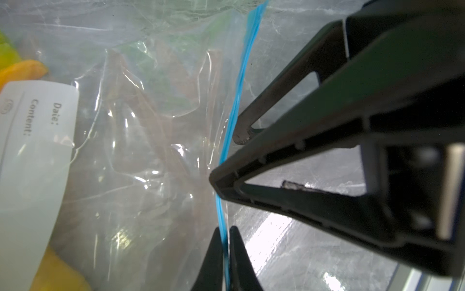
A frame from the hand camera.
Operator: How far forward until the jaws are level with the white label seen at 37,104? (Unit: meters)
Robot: 0.038 meters
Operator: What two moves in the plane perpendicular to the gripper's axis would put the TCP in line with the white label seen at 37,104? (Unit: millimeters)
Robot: Left 118 millimeters, up 62 millimeters
